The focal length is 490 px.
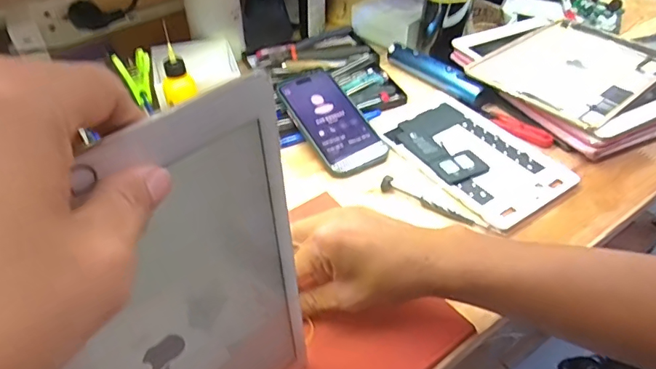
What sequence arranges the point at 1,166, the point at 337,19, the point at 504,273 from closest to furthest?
the point at 1,166
the point at 504,273
the point at 337,19

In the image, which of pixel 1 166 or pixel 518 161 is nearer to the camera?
pixel 1 166

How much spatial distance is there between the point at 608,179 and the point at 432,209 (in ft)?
0.630

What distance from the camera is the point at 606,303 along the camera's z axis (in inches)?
12.48

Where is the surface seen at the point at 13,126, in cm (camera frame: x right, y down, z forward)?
(-7.1, -1.3, 11.0)

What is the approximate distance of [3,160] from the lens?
0.351 ft

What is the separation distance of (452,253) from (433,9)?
1.398ft

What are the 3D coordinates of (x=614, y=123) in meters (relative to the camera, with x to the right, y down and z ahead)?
(0.374, -0.080, 0.641)

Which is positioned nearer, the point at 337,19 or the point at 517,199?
the point at 517,199

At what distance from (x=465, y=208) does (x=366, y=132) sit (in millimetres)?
137

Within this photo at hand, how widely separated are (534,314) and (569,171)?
0.757ft

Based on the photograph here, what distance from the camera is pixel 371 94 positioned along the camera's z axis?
60.3cm

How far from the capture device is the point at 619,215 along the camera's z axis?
477 mm

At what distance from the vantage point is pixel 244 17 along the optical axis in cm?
67.8

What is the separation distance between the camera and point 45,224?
11.2 centimetres

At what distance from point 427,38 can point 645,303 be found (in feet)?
1.548

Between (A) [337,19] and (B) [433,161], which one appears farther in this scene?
(A) [337,19]

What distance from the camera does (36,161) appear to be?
0.114 meters

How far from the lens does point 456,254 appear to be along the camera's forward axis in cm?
34.0

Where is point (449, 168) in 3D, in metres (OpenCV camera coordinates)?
(0.127, -0.016, 0.514)

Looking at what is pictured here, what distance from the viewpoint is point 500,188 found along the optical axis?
49.6 centimetres

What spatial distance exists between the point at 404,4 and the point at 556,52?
8.57 inches

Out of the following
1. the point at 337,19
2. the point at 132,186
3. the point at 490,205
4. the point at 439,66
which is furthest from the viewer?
the point at 337,19
